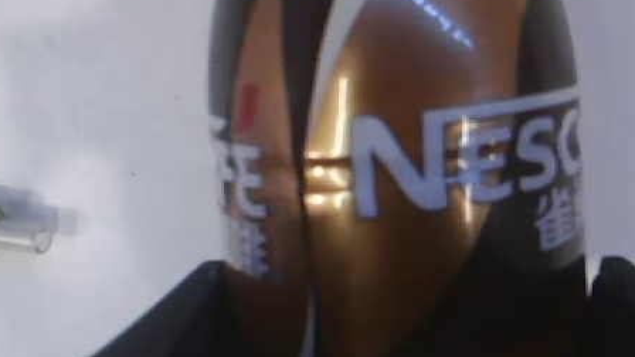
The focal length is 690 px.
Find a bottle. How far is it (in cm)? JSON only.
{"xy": [394, 104], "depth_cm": 8.6}
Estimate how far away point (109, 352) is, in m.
0.087
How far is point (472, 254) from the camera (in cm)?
8.8
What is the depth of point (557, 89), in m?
0.095
